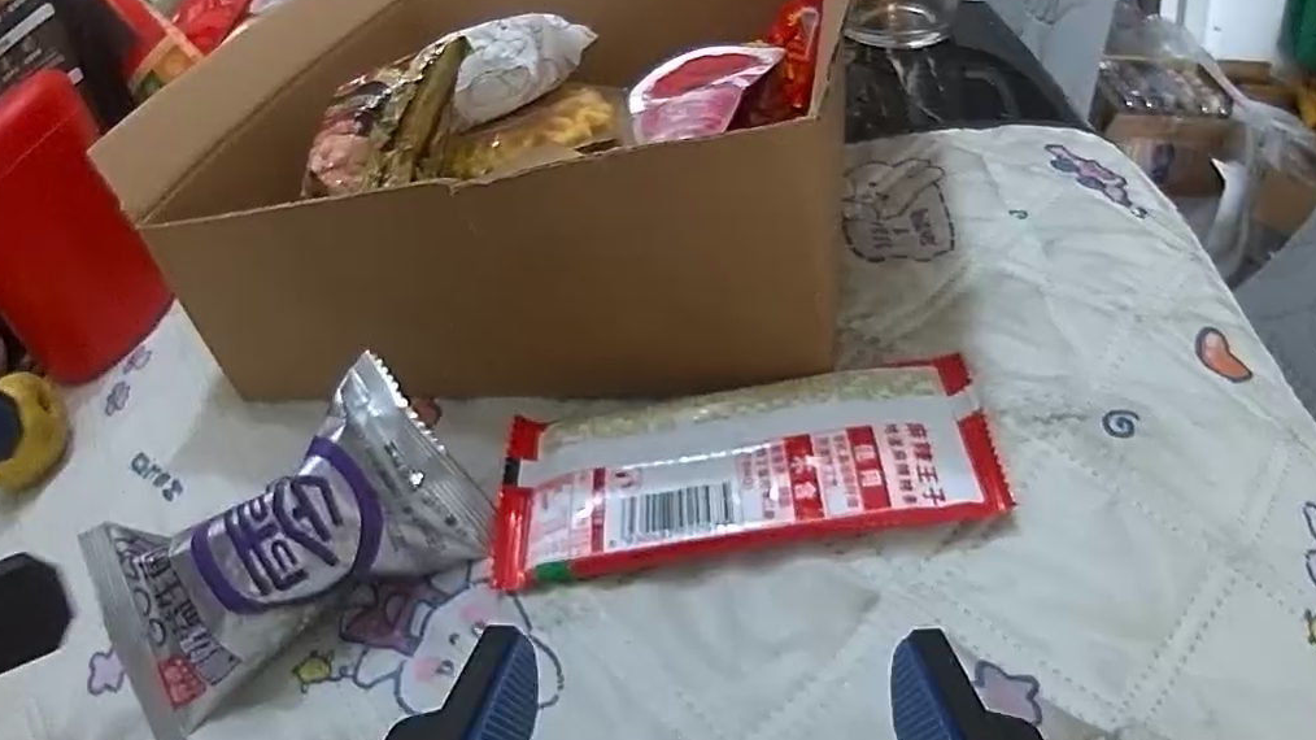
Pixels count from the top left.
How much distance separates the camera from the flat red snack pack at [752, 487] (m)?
0.204 m
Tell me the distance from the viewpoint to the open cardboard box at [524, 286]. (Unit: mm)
212 mm
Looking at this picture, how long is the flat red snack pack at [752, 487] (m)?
0.136 m
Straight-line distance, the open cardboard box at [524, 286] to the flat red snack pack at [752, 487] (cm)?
8.2 cm
